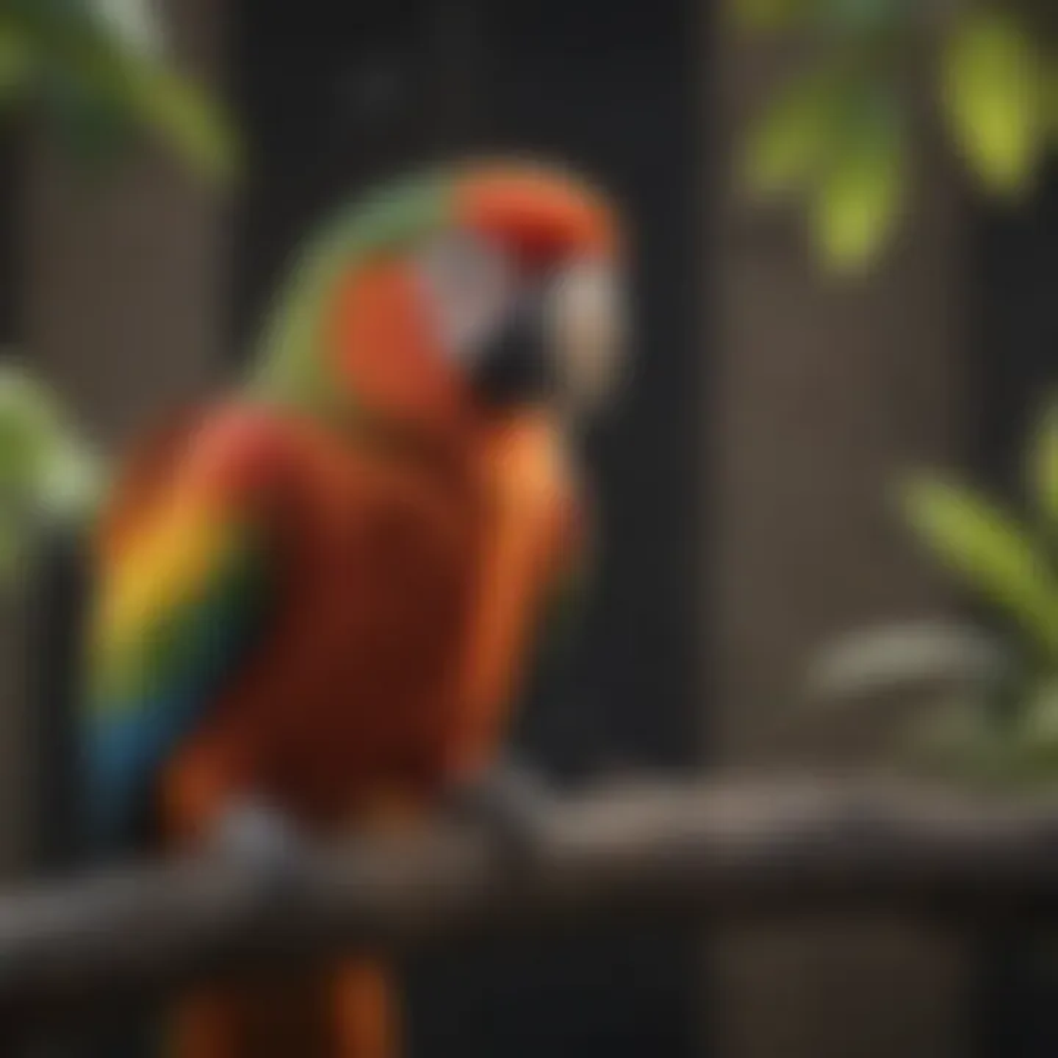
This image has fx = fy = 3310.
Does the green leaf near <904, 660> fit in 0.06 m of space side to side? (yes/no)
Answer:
Yes.
